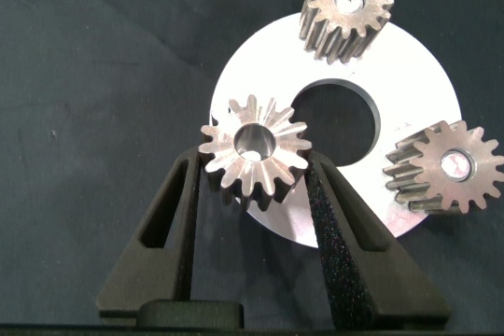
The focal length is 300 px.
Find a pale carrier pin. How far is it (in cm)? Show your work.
Pixel: (456, 163)
Endpoints: (444, 157), (469, 174)
Span in pixels = √((469 − 444)² + (174 − 157)²) = 30 px
Real span ≈ 1.3 cm
Depth = focal length × real span ÷ span in pixels = 300 × 1.3 ÷ 30 = 13.0 cm
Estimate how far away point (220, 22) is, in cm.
18.6
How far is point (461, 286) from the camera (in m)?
0.16
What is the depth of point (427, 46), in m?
0.18
